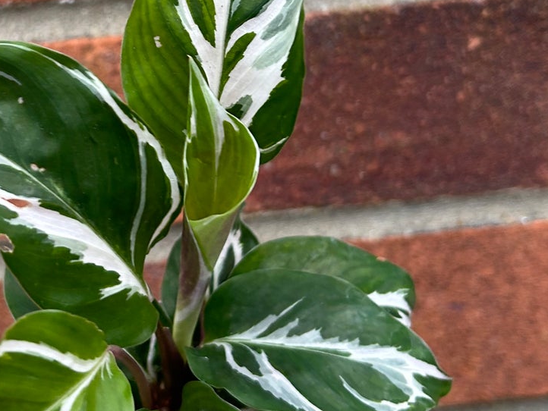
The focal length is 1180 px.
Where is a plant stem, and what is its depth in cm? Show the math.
Location: (190, 289)
Opposite edges: (184, 350), (187, 221)
Size in the image = sqrt((187 - 184)**2 + (350 - 221)**2) = 129 px
Actual size ~ 3.2 cm
Depth = focal length * actual size / size in the image = 1180 * 3.2 / 129 = 29.3 cm
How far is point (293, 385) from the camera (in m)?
0.267
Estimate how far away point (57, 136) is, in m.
0.257
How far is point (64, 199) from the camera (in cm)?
25.9
